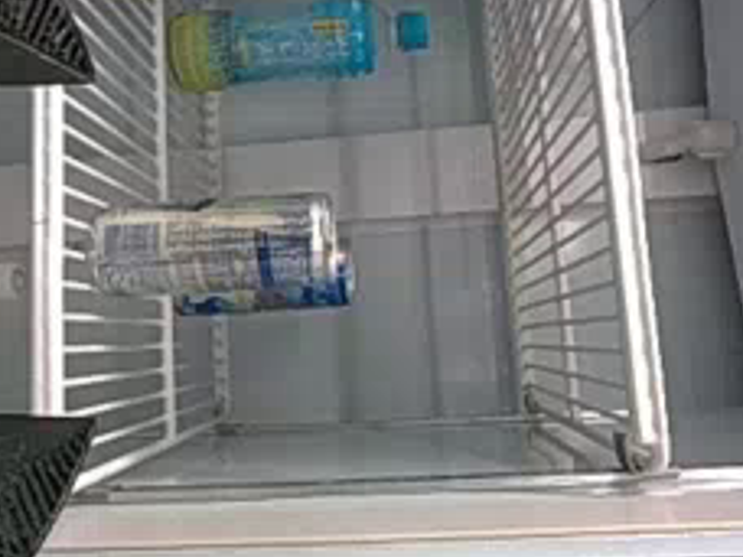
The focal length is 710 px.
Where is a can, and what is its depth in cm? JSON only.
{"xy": [252, 242], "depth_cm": 38.8}
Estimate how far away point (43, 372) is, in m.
0.346
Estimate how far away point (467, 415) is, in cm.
65.2
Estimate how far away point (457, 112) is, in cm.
69.9
